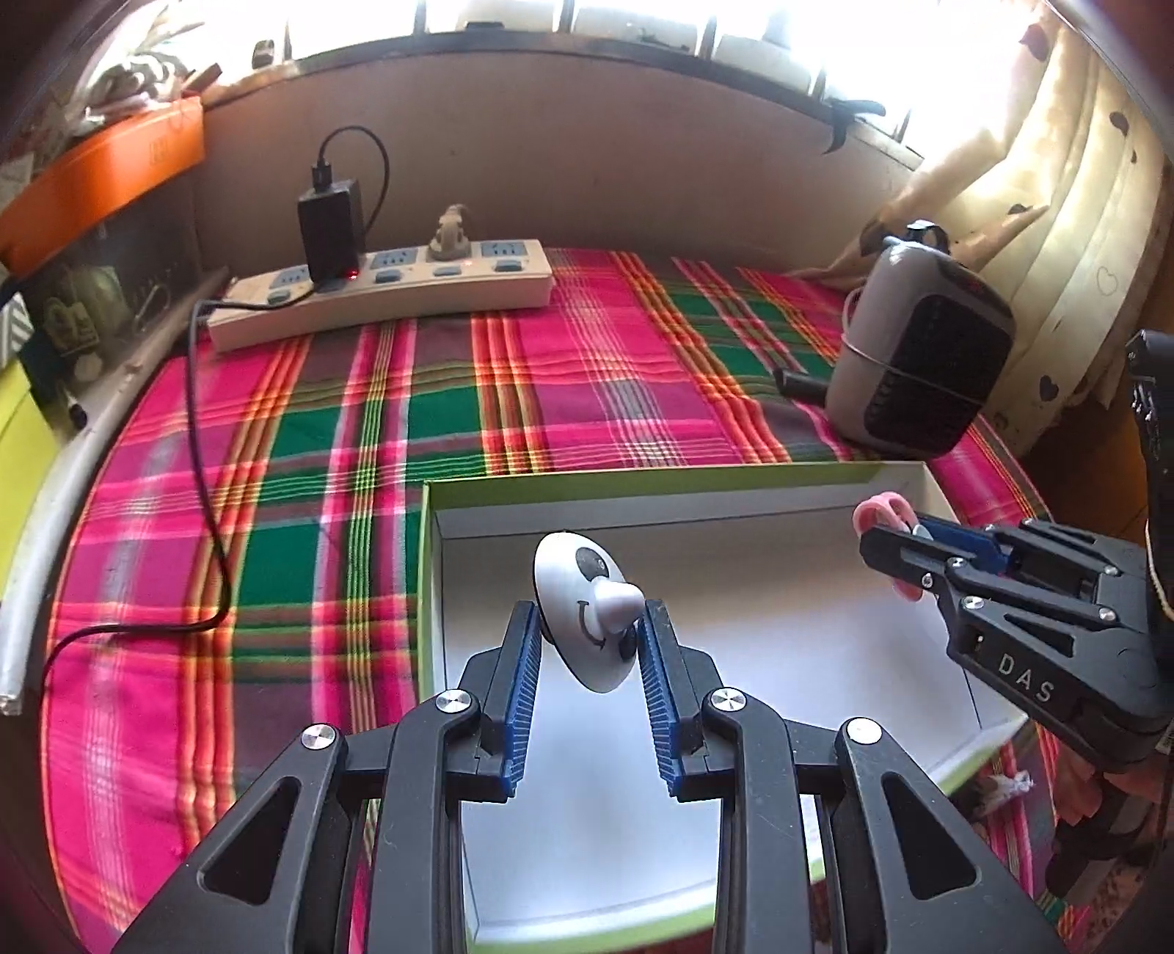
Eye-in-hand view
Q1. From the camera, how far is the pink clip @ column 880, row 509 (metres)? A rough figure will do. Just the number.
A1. 0.15

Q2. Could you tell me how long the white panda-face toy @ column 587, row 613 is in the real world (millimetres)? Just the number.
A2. 40

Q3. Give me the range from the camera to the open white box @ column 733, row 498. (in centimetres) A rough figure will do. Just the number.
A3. 18

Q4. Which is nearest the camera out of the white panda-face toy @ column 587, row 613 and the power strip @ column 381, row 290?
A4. white panda-face toy

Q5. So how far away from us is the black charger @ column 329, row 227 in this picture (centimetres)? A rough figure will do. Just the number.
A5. 22

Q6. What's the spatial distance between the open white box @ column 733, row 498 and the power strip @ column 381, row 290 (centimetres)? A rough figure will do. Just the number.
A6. 24

